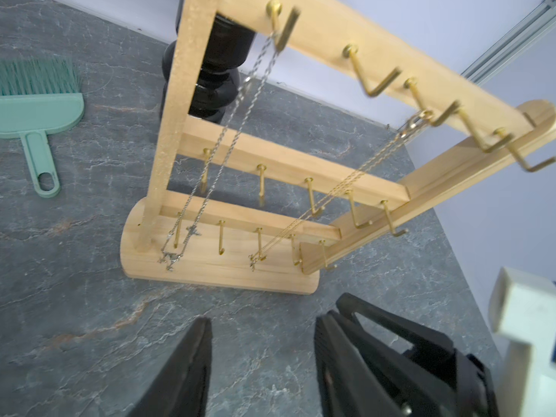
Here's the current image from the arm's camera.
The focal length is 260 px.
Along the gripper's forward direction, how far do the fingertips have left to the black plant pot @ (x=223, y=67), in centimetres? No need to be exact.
26 cm

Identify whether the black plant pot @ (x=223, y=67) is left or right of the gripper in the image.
left

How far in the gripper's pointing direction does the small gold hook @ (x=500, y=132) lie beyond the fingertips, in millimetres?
98 mm

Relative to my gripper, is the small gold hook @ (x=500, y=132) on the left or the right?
right

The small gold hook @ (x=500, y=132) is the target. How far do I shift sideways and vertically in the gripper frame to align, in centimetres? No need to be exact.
15 cm to the right, 4 cm up

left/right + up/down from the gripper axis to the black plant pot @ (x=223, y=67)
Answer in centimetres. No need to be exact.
4 cm to the left, 7 cm up

